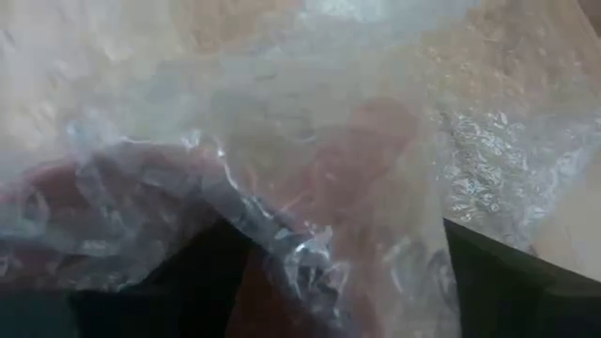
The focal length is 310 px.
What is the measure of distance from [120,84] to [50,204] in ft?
0.173

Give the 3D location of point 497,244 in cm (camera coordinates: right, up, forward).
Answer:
(5.1, -1.9, 7.8)

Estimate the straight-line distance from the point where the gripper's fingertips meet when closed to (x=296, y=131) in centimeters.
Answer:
3.7

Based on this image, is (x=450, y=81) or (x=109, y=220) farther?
(x=450, y=81)

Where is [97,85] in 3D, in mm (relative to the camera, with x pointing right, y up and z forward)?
(-84, 35, 124)

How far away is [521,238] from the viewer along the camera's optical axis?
0.430 feet

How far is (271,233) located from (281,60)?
0.234 feet

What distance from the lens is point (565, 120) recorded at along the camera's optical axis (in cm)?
13.2

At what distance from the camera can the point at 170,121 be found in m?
0.119

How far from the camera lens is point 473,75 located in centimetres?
13.9

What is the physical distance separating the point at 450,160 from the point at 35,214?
0.158 m

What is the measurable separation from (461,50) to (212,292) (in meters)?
0.146

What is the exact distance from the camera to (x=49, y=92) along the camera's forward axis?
0.124m

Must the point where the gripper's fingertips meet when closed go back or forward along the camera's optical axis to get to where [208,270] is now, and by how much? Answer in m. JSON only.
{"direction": "back", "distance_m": 0.039}

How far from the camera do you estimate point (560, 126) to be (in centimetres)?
13.2

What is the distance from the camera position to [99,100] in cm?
12.3

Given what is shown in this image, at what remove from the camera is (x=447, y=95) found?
5.35 inches

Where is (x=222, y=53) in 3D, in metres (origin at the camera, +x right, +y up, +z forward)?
(-0.033, 0.049, 0.126)

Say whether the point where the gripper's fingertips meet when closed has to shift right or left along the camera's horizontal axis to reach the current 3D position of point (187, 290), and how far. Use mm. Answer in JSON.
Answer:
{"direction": "left", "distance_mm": 33}

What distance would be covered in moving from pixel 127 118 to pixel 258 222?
69 millimetres

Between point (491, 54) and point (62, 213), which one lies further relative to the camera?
point (491, 54)

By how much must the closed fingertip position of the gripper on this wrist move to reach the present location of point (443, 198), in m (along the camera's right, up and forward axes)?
(0.049, 0.007, 0.018)

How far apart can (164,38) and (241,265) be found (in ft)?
0.323

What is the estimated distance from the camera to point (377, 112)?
0.411 feet
